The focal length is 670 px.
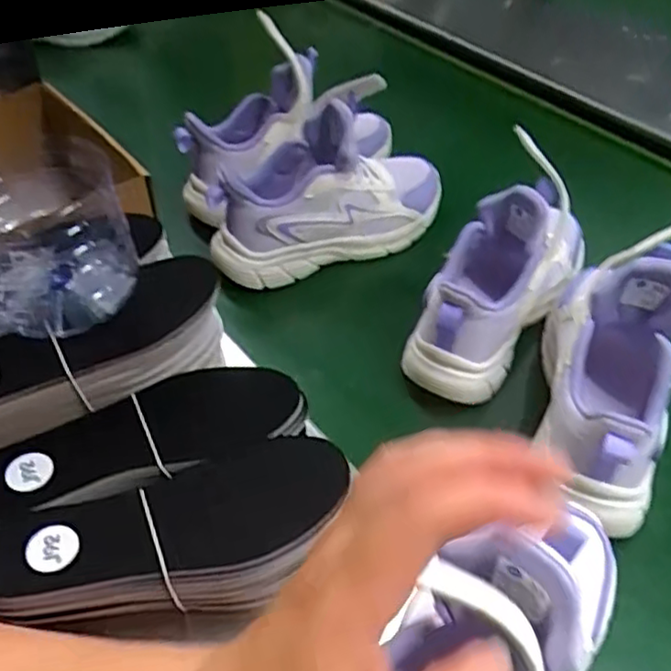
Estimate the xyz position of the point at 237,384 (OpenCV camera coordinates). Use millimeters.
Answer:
(-65, 33, 447)

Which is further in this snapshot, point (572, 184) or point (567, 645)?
point (572, 184)

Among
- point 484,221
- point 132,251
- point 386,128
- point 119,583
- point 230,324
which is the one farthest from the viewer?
point 386,128

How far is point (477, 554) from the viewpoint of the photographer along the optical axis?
29.0 cm

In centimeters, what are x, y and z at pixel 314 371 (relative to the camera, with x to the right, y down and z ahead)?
(-1.8, 3.1, 57.8)

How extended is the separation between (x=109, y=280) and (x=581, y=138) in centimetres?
45.3

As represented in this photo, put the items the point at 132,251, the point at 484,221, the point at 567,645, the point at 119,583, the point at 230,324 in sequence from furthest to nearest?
the point at 230,324 → the point at 484,221 → the point at 132,251 → the point at 119,583 → the point at 567,645

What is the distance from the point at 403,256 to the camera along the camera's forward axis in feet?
2.172

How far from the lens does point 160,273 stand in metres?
0.477

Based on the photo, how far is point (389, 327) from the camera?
605 mm

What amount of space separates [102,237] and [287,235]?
0.188 meters

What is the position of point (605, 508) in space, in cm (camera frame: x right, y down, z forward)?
(17.5, 11.2, 43.4)

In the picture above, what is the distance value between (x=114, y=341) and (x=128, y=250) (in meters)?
0.066

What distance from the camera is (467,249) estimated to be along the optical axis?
21.11 inches

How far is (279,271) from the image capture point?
61.1 cm

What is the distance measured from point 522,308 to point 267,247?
0.226 meters

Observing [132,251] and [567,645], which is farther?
[132,251]

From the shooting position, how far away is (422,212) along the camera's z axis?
26.03 inches

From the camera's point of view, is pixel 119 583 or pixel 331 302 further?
pixel 331 302

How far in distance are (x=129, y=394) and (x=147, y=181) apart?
18.2 cm

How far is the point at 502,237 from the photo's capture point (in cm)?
54.6

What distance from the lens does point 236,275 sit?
2.003 ft
